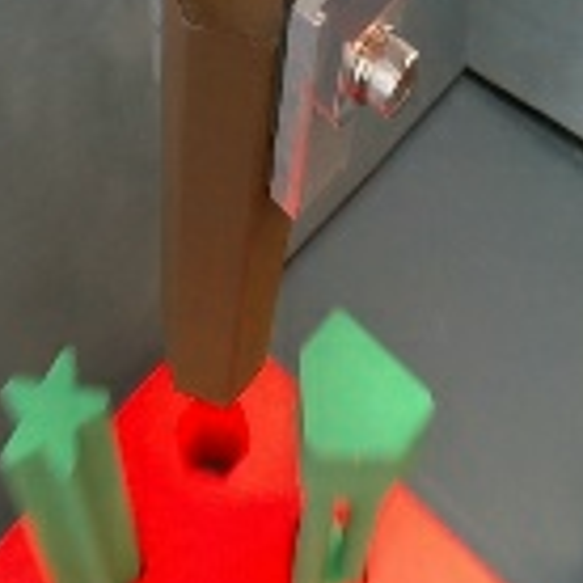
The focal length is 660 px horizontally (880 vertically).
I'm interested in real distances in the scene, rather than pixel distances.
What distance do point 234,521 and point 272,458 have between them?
0.030m

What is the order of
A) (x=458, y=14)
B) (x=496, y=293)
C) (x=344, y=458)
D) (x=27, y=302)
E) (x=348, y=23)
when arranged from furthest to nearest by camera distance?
(x=458, y=14) > (x=496, y=293) > (x=27, y=302) > (x=344, y=458) > (x=348, y=23)

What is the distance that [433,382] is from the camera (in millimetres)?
403

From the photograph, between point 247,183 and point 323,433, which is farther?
point 323,433

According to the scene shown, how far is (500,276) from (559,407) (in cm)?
7.5

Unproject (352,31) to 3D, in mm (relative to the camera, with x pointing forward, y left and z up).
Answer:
(115, -10, 34)

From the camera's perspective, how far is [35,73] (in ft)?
1.075

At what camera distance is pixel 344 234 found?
1.494ft

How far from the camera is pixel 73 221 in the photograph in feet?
1.119

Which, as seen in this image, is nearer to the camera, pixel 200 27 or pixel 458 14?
pixel 200 27

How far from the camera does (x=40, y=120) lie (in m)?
0.329

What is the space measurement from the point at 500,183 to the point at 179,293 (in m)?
0.366

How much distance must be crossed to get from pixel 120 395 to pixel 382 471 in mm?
189

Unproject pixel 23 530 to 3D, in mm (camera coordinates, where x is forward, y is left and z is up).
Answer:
(286, 120, -80)

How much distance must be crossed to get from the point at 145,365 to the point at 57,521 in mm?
149

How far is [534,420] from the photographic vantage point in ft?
1.300

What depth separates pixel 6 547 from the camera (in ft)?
0.924

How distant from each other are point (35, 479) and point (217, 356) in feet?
0.233

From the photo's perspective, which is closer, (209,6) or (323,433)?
(209,6)

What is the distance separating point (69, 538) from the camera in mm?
228

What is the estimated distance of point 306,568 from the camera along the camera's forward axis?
0.860ft

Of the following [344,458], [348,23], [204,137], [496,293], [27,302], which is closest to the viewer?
[348,23]

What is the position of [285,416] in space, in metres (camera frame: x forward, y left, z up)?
(0.326, 0.004, -0.045)
